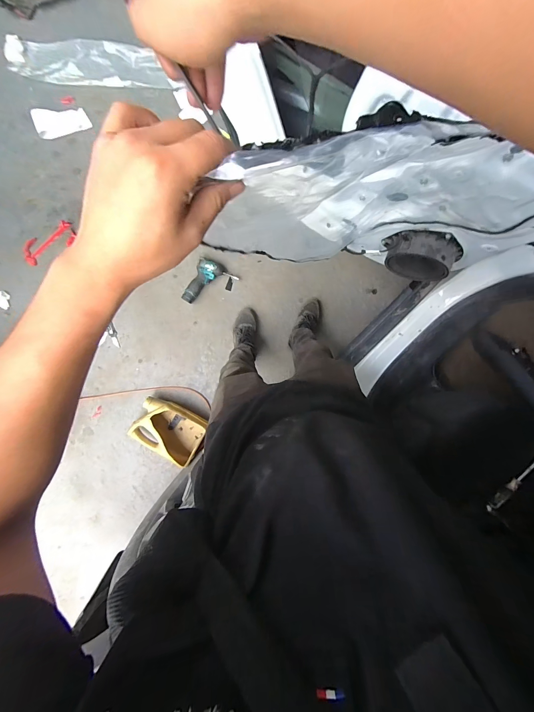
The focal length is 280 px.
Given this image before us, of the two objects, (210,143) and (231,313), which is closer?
(210,143)

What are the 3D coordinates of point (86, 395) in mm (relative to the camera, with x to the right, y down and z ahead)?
(-769, 169, 1195)

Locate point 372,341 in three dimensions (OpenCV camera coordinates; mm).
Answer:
(359, -50, 959)

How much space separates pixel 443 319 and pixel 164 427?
1.15m

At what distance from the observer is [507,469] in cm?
67.7

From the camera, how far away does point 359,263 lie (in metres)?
1.30

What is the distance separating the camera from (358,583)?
0.677ft

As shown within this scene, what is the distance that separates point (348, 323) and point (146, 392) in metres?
0.98

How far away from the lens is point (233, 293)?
4.168ft

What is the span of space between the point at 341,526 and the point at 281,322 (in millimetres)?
1093

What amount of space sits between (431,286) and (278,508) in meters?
0.95

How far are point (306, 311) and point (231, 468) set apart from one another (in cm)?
99.2

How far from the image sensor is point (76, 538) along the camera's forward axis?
131.5 cm

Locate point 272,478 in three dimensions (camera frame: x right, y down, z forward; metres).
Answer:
(0.006, 0.135, 0.309)

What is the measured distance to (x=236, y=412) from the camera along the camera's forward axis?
0.48 meters

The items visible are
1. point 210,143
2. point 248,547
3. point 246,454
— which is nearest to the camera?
point 210,143

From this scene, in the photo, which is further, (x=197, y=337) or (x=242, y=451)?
(x=197, y=337)

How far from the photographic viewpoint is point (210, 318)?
123.4 cm

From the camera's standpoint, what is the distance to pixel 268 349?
130.9 cm

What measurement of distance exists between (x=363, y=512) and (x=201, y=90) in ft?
1.21

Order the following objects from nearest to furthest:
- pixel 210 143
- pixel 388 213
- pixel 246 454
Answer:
1. pixel 210 143
2. pixel 246 454
3. pixel 388 213

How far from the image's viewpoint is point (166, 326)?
121.8 centimetres

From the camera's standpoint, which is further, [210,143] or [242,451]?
[242,451]
